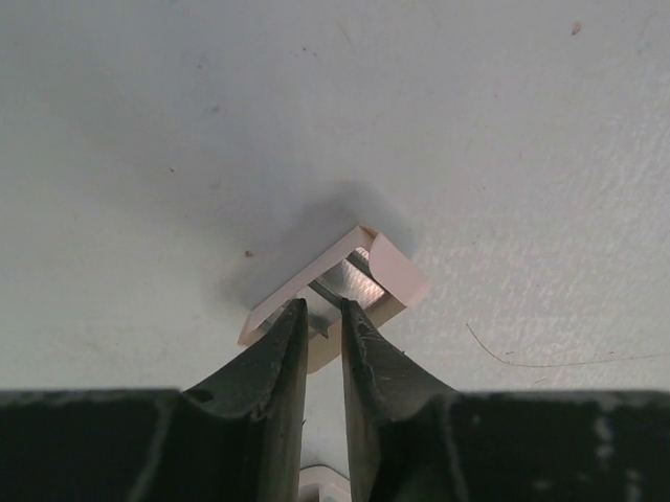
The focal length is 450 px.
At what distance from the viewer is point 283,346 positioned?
9.8 cm

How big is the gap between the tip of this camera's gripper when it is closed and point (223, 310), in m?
0.040

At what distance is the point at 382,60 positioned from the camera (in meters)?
0.119

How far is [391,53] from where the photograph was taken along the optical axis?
11.8 cm

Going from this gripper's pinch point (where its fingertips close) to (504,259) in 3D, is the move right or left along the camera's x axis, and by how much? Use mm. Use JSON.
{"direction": "right", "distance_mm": 65}

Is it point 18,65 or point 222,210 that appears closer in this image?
point 18,65

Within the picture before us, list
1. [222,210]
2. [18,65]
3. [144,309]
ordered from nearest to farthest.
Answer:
[18,65]
[222,210]
[144,309]

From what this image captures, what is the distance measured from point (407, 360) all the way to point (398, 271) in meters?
0.053

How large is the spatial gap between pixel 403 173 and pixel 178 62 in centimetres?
7.0

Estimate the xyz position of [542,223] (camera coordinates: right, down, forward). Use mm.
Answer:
(72, -10, 156)

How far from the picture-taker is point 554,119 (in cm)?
13.4

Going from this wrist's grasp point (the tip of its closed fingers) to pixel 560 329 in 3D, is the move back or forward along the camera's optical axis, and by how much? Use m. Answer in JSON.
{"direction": "forward", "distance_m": 0.040}

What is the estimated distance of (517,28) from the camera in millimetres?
118

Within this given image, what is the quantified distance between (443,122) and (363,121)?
0.076ft

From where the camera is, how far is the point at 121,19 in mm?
107

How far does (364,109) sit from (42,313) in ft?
0.434

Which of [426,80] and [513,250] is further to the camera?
[513,250]

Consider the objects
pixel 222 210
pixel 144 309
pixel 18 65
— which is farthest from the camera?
pixel 144 309

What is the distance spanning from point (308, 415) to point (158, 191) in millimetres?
126

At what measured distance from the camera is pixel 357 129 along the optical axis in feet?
0.425

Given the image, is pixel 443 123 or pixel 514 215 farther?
pixel 514 215

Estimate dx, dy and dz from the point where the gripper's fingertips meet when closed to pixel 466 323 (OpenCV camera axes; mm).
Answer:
(57, 11, 32)

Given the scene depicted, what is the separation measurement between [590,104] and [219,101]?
107 millimetres

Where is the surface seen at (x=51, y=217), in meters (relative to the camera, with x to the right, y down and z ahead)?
(-0.087, -0.010, 0.136)

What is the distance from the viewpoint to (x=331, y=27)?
113 millimetres

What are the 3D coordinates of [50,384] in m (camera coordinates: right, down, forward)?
(-0.115, 0.054, 0.179)

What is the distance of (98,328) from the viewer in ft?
0.538
